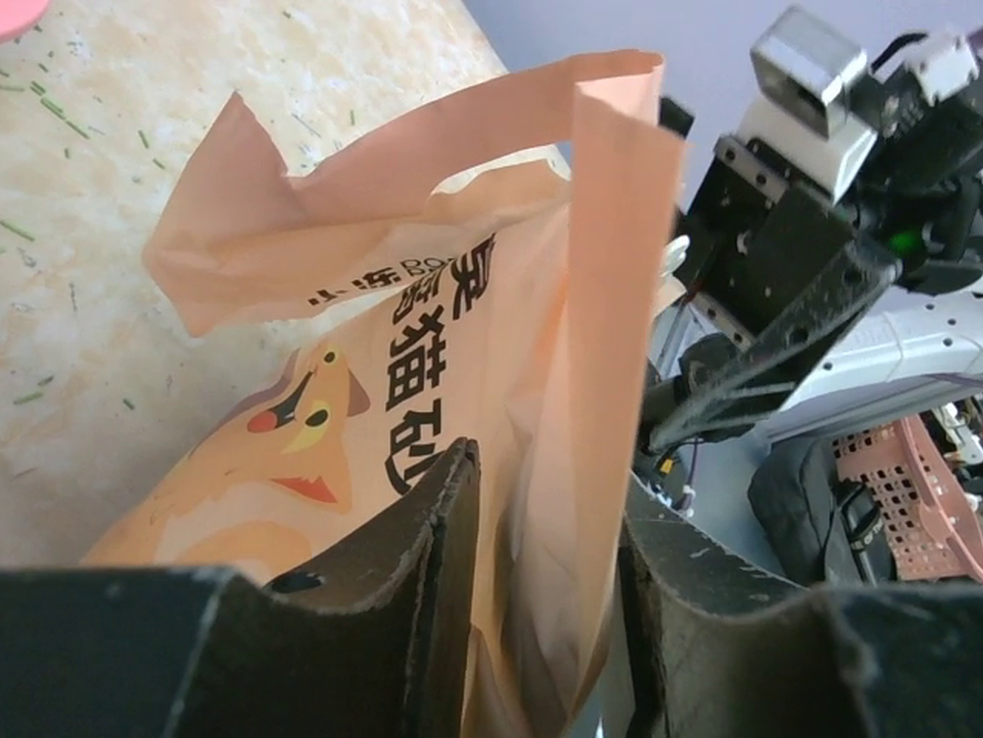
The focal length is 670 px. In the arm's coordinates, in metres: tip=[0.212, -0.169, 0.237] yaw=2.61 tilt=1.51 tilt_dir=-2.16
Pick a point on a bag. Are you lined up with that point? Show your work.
Bag: at (292, 465)
Where the gripper would land, going straight down: (160, 634)
Error right in the image ≈ -0.013 m (measured parallel to the ground, though from here the point appears right of the landing spot)
Error up in the image ≈ 0.028 m
Image right, in the arm's axes = (cos(yaw), sin(yaw)) = (cos(2.61), sin(2.61)) = (-0.862, 0.507)
Image up, in the arm's axes = (-sin(yaw), cos(yaw)) = (-0.507, -0.862)
Move = error right * image right + error up * image up = -0.013 * (-0.862, 0.507) + 0.028 * (-0.507, -0.862) = (-0.003, -0.031) m
Target = tip + move = (0.212, -0.169) + (-0.003, -0.031) = (0.209, -0.200) m
Distance to move = sqrt((-0.003)^2 + (-0.031)^2) = 0.031 m
Lined up (within 0.02 m)? 0.031 >= 0.02, so no
